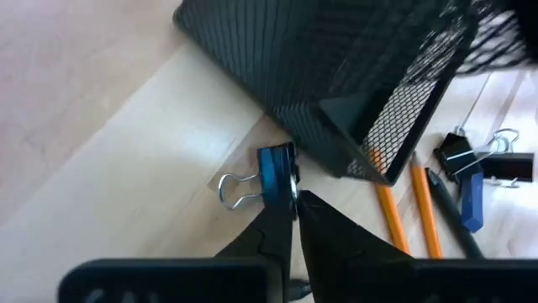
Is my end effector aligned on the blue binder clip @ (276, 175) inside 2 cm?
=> yes
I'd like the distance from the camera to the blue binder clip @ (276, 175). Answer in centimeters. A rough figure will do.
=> 12
